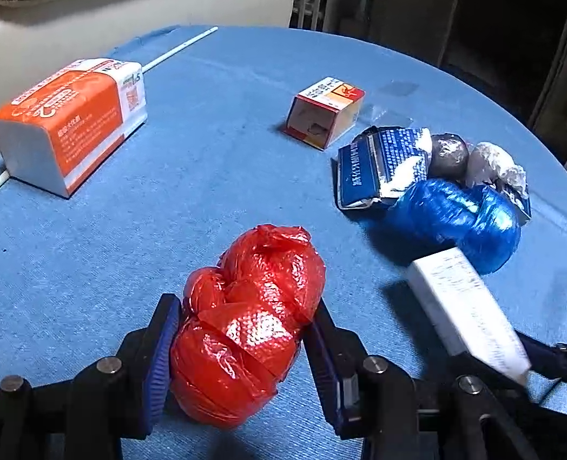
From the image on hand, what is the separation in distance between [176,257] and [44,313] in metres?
0.10

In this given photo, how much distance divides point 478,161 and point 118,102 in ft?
1.06

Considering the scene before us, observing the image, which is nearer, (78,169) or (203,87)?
(78,169)

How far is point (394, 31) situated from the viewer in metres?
1.69

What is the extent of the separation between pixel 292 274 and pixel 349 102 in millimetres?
258

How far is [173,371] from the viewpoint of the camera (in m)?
0.09

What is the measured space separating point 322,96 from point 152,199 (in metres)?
0.19

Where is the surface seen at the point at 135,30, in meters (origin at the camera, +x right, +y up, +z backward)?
(-0.267, 0.378, -0.498)

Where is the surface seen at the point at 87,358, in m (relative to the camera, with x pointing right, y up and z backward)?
(-0.109, -0.075, -0.156)

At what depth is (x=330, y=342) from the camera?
9.0 cm

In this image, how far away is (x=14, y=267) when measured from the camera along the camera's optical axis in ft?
0.60

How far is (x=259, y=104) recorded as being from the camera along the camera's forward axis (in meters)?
0.38

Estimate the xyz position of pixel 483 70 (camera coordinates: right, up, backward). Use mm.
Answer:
(2245, 1669, -2845)

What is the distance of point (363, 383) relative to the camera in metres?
0.08

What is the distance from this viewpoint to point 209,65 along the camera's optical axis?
17.85 inches

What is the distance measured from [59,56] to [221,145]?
14.38 inches

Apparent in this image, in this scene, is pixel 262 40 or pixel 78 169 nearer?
pixel 78 169

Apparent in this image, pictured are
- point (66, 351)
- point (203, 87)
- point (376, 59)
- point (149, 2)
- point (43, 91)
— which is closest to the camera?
point (66, 351)

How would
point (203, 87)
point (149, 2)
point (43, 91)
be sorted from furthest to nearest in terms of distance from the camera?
point (149, 2), point (203, 87), point (43, 91)

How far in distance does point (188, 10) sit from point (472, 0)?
3408 mm

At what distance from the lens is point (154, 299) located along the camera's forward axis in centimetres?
19.1

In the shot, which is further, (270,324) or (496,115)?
(496,115)

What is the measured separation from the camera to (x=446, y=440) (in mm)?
60
